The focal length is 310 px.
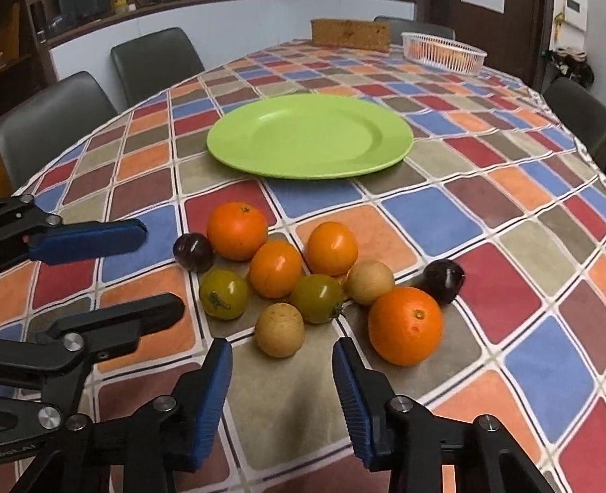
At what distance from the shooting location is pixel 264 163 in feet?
0.90

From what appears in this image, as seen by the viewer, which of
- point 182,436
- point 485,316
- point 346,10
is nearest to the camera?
point 182,436

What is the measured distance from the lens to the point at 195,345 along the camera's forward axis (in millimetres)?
162

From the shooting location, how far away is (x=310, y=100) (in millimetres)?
384

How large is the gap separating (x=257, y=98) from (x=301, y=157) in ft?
0.76

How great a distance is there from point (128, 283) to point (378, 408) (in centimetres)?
18.8

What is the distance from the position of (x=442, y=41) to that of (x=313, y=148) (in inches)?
33.98

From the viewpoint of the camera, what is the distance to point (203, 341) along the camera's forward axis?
16.3 cm

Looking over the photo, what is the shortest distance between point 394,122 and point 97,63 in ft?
3.42

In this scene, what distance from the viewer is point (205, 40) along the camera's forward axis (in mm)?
1180

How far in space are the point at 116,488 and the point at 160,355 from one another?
0.08 metres

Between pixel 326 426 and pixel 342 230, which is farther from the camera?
pixel 342 230

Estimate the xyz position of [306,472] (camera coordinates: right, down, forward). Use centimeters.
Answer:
(0.4, 10.3, 11.3)

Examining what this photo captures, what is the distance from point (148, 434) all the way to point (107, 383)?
4.50 inches

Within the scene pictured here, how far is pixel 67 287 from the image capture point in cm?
19.1

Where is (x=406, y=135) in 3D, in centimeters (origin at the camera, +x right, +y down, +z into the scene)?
(11.1, -11.8, 30.0)

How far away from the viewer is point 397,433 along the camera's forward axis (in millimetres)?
71

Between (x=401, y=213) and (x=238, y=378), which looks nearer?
(x=238, y=378)

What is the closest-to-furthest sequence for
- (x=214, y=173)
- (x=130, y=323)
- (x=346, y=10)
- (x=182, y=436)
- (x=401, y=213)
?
(x=182, y=436) → (x=130, y=323) → (x=401, y=213) → (x=214, y=173) → (x=346, y=10)

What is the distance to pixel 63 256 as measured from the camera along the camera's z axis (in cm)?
10.9

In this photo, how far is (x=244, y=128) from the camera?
1.105 ft

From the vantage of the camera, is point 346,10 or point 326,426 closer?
point 326,426

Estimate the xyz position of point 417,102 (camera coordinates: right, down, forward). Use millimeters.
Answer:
(189, -237, 441)
